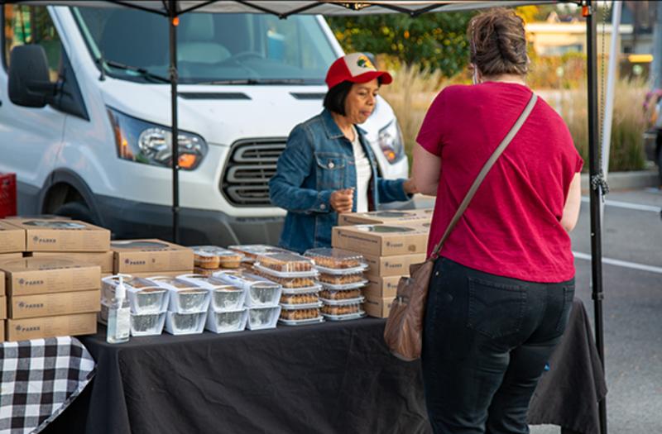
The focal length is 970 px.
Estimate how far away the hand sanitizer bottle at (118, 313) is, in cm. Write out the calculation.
Edges: (120, 274), (117, 343)
Real span ~ 23.8 cm
Apparent span = sqrt((120 - 117)**2 + (343 - 274)**2) = 69 px
Depth = focal length * real span / apparent span = 970 * 23.8 / 69 = 334.6 cm
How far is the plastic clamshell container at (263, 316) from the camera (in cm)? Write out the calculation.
Edges: (246, 319), (279, 316)
Real span ~ 12.6 cm
Apparent span = sqrt((279 - 246)**2 + (319 - 316)**2) = 33 px
Depth = focal length * real span / apparent span = 970 * 12.6 / 33 = 370.4 cm
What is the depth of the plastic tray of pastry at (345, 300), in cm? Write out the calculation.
Edges: (322, 302), (364, 300)
Real span ~ 16.5 cm
Apparent span = sqrt((364 - 322)**2 + (302 - 300)**2) = 42 px
Depth = focal length * real span / apparent span = 970 * 16.5 / 42 = 381.1 cm
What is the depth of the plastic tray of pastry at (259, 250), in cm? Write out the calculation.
Edges: (233, 251), (284, 249)
Real span ~ 22.6 cm
Apparent span = sqrt((284 - 233)**2 + (251 - 249)**2) = 51 px
Depth = focal length * real span / apparent span = 970 * 22.6 / 51 = 429.8 cm
